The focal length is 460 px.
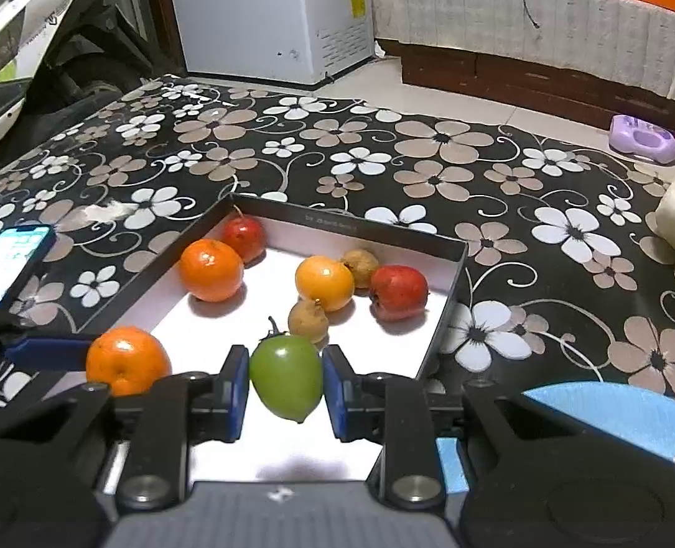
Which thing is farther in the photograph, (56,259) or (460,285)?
(56,259)

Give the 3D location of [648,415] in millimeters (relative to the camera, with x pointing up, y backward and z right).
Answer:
(-71, -182, 154)

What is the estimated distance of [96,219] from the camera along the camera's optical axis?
1.288 feet

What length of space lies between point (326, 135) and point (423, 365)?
1.103 ft

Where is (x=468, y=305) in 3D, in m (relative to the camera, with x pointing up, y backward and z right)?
(-0.021, -0.286, 0.083)

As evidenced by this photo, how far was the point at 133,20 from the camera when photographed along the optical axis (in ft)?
6.33

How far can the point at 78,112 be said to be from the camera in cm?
104.0

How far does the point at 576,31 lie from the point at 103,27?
4.972 feet

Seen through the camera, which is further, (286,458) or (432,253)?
(432,253)

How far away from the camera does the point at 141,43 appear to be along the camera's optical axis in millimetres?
1231

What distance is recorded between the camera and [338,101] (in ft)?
1.78

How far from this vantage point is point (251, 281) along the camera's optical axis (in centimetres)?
31.2

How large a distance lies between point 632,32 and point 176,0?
6.509 feet

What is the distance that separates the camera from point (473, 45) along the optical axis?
1.53m

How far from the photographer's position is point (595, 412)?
192 mm

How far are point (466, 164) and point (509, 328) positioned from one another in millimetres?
202

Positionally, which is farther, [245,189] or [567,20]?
[567,20]
